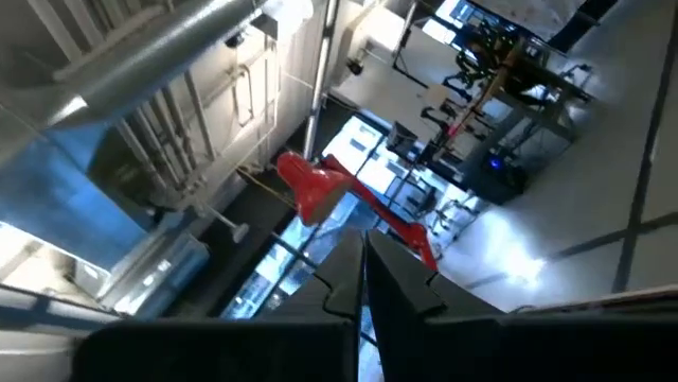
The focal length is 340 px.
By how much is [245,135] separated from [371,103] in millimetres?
1880

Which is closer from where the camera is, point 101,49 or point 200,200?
point 101,49

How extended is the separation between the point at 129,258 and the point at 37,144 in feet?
6.308

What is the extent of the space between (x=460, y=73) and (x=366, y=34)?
1625 millimetres

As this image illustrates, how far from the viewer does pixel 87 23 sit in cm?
199.5

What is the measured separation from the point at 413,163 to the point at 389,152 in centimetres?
39.9

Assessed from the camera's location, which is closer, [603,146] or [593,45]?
[603,146]

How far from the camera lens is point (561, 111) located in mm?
3360

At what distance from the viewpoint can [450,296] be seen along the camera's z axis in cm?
6.5

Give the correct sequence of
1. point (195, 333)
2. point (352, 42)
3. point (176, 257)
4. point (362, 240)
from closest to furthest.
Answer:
point (195, 333) → point (362, 240) → point (176, 257) → point (352, 42)

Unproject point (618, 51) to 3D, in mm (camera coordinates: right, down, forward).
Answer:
(2685, -1338, 3259)

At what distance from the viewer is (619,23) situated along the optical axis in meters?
3.621

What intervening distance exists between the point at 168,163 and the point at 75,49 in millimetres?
1554

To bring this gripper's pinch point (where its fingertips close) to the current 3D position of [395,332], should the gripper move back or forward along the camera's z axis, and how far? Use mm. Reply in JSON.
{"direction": "back", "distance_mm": 33}

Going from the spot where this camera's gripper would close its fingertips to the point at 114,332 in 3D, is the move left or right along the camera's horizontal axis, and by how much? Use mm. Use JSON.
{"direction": "left", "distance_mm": 32}

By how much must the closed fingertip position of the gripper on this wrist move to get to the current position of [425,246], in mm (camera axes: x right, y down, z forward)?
(155, 85, 540)

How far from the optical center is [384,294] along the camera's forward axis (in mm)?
83

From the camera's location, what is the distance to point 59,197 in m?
2.359

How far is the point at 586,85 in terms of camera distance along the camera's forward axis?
3449 millimetres

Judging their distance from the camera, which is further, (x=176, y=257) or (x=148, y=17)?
(x=176, y=257)

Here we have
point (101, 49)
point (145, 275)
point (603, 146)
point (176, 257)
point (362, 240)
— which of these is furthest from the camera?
point (176, 257)

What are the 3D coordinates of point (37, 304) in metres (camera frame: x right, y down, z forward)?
(-2.130, 0.797, 2.425)

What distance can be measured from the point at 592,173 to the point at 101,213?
377.4cm

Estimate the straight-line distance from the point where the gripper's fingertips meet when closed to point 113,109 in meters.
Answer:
2.270

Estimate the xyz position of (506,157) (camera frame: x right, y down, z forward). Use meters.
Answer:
(1.911, -0.384, 3.868)

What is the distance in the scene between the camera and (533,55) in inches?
155.77

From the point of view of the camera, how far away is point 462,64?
4.088 meters
